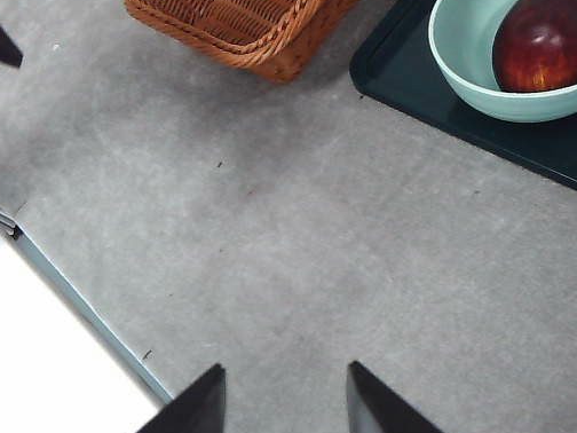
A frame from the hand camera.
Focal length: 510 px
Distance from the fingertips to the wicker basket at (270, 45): 29.1 centimeters.
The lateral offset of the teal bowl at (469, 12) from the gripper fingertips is 12.0 centimeters right.
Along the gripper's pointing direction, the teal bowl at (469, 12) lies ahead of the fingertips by 26.6 centimeters.
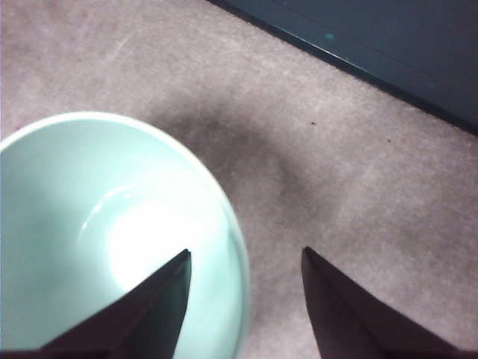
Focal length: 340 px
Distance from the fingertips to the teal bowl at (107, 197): 8.1 centimeters.
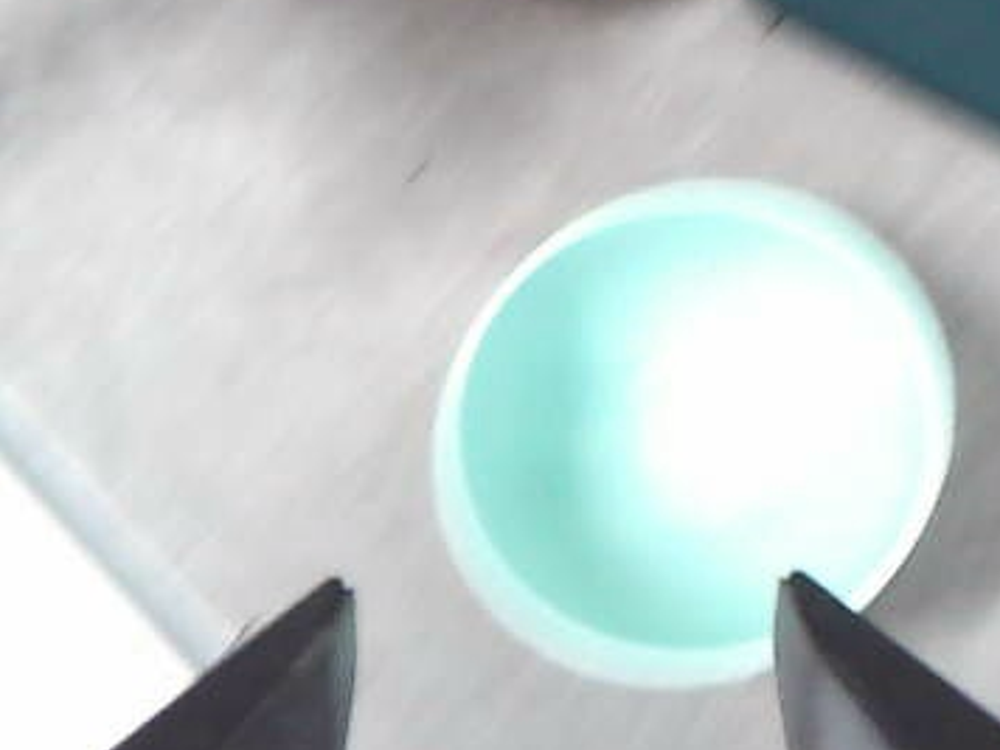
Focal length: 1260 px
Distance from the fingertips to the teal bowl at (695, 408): 23.4 centimeters.
